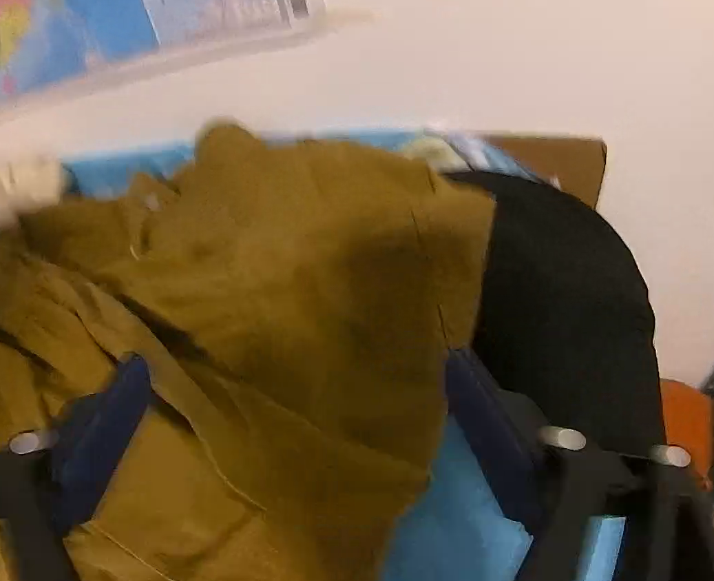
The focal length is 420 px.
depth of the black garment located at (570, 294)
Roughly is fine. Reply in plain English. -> 218 mm.
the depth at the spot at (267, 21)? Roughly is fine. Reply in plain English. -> It's about 289 mm away.
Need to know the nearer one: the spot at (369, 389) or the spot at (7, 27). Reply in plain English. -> The spot at (369, 389) is the nearer one.
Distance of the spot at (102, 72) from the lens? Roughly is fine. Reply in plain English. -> The spot at (102, 72) sits about 349 mm away.
